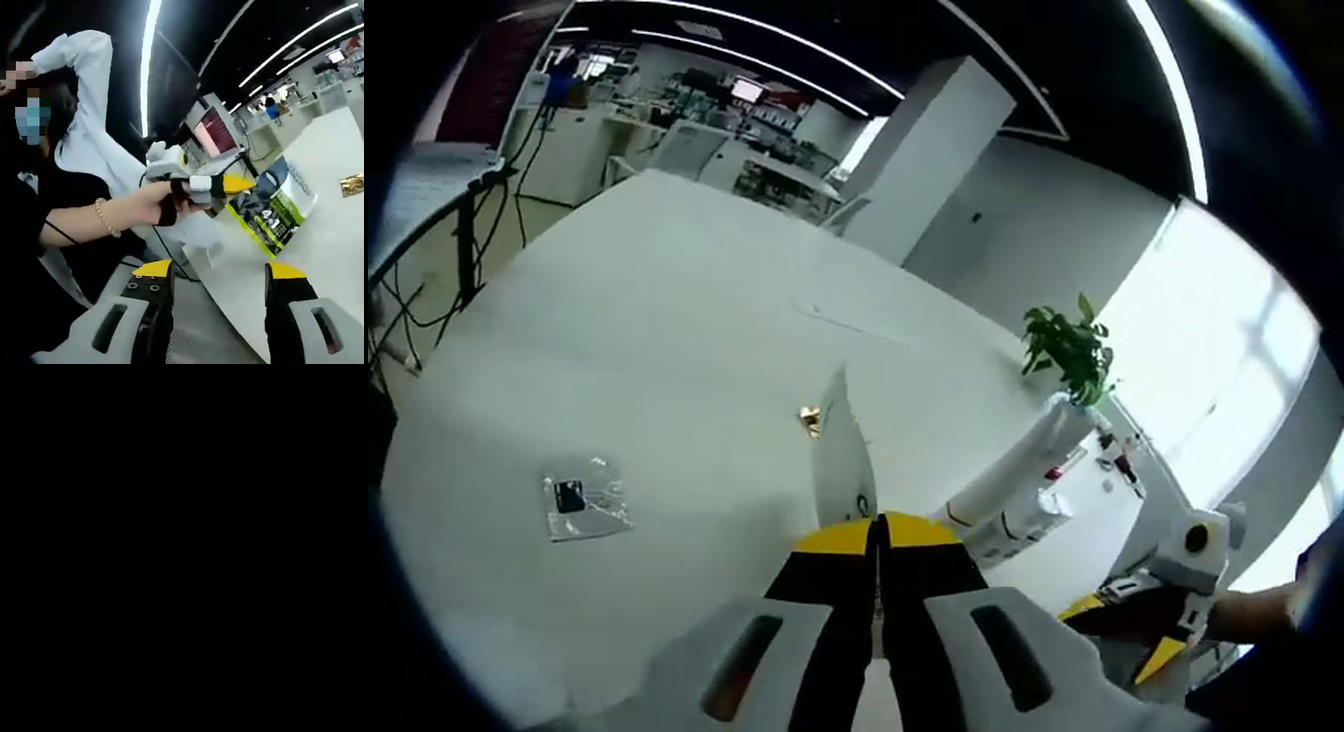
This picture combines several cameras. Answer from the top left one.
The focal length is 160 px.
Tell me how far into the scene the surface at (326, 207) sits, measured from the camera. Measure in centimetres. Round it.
21
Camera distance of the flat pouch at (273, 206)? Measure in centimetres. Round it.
22
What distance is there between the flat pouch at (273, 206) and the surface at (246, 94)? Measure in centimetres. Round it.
586
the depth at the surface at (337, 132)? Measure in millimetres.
391
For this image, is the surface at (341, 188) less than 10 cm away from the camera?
Nope.
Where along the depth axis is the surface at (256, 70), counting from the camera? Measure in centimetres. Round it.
401
